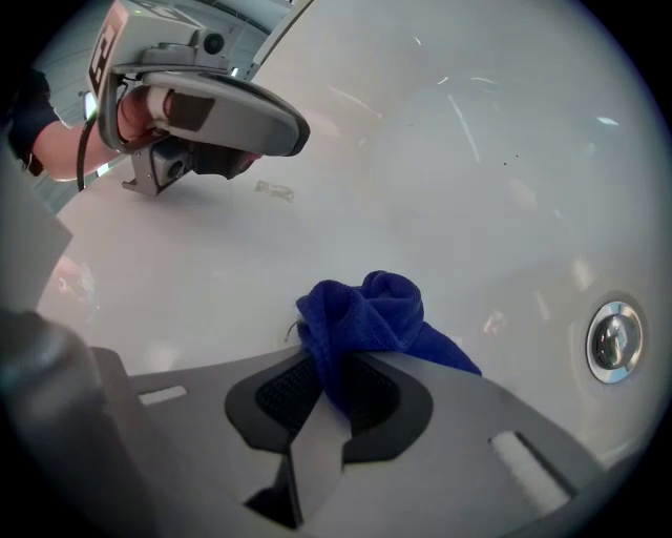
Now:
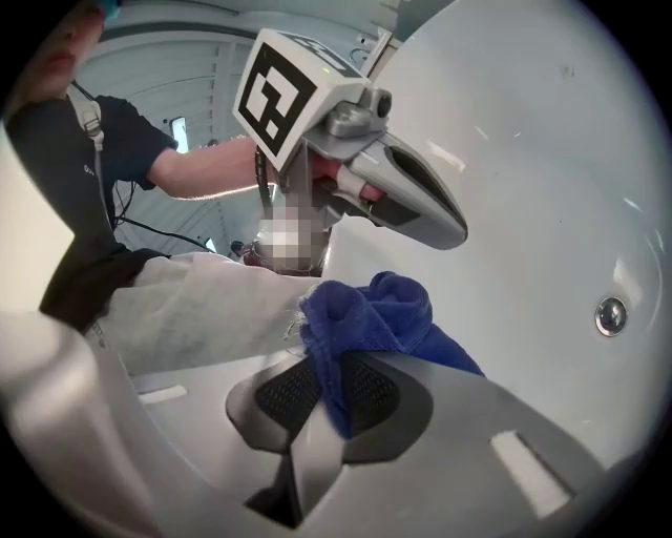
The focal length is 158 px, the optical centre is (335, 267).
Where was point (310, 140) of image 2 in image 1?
moved
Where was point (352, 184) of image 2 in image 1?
moved
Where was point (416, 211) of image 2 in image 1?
moved
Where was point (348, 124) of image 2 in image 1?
moved
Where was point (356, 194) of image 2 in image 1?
moved
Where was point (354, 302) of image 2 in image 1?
on the gripper
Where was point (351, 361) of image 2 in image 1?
on the gripper
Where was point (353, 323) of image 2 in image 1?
on the gripper
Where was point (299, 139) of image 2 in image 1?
moved
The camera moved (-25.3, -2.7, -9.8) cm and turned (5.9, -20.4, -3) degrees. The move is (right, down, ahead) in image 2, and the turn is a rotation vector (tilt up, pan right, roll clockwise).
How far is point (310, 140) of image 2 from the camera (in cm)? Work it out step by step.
Same point in image 1: it moved, so can't triangulate
Depth by eye ~ 7.8 cm
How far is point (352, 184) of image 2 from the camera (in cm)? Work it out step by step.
Same point in image 1: it moved, so can't triangulate
Depth by eye ~ 10.6 cm
